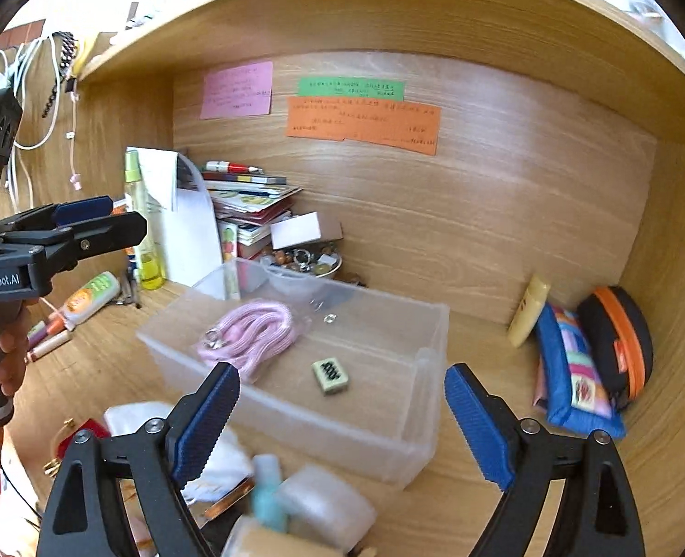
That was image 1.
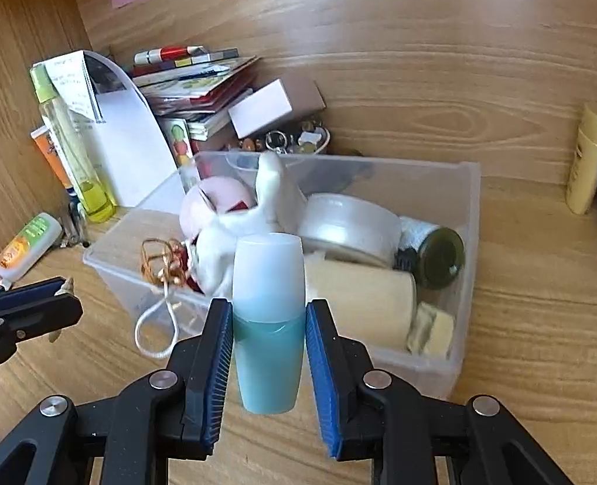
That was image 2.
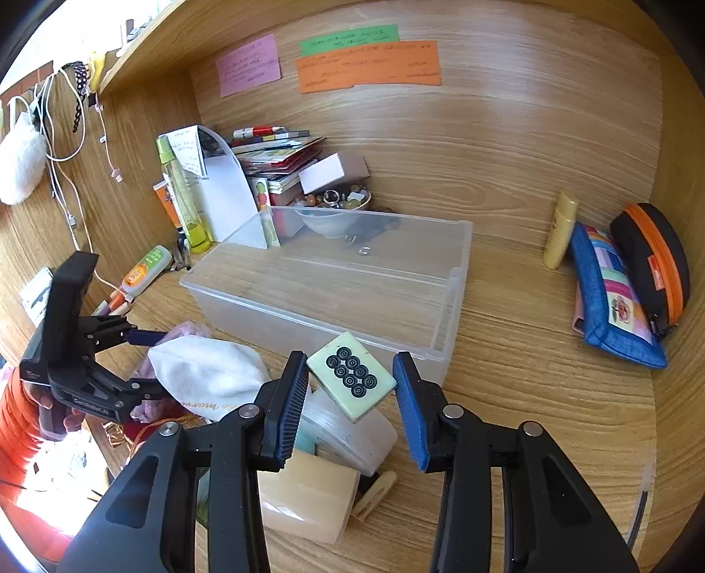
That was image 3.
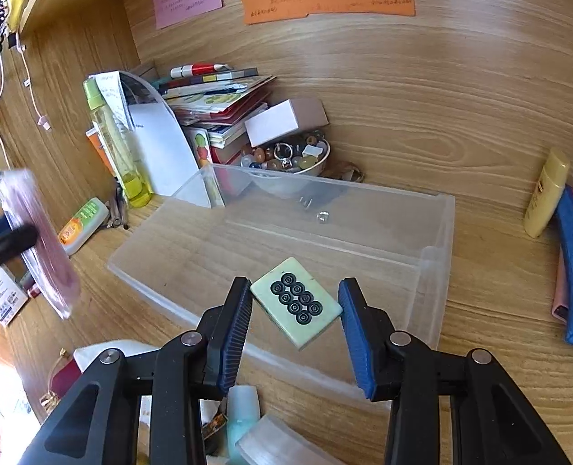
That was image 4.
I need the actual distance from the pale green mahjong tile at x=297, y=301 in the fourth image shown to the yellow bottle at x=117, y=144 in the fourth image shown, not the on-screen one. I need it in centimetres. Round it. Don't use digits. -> Thirty-seven centimetres
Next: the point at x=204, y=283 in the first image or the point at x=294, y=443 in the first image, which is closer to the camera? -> The point at x=294, y=443 in the first image
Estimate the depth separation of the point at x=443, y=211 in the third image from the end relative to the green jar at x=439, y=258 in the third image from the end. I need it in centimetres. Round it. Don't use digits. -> Five centimetres
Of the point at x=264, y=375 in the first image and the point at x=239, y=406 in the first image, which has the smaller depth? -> The point at x=239, y=406 in the first image
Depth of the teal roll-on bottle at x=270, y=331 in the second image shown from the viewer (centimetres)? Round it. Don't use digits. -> Eleven centimetres
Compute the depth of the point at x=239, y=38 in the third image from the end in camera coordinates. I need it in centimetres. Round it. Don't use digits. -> Thirty-six centimetres
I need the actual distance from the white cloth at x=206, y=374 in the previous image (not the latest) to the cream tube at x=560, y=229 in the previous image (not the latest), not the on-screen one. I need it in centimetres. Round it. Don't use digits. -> Thirty-nine centimetres
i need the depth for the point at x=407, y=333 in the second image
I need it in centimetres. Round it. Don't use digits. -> Eighteen centimetres
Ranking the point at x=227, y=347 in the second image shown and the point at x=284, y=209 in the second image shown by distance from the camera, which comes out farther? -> The point at x=284, y=209 in the second image shown
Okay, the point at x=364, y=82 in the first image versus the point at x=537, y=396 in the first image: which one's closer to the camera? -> The point at x=537, y=396 in the first image
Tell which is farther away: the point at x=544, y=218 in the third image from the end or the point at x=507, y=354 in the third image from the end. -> The point at x=544, y=218 in the third image from the end
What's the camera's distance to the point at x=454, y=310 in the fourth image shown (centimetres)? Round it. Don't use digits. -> Twenty centimetres
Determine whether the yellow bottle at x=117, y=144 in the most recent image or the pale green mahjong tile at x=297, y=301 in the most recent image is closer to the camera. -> The pale green mahjong tile
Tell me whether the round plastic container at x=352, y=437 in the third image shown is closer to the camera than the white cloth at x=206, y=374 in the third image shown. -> Yes
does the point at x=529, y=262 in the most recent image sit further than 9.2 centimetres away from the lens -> Yes
